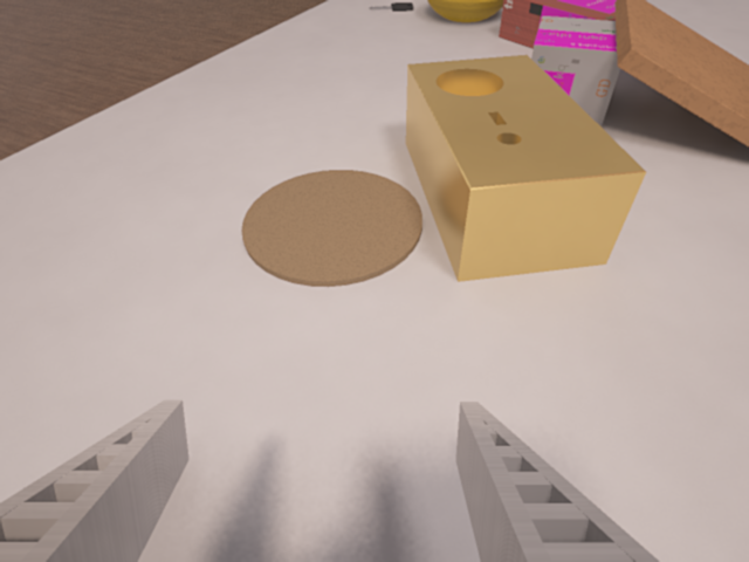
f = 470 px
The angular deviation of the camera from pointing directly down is 45 degrees.
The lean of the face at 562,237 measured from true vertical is 0 degrees.
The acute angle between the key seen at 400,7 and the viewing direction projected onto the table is 89 degrees.
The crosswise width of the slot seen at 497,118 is 6 mm.
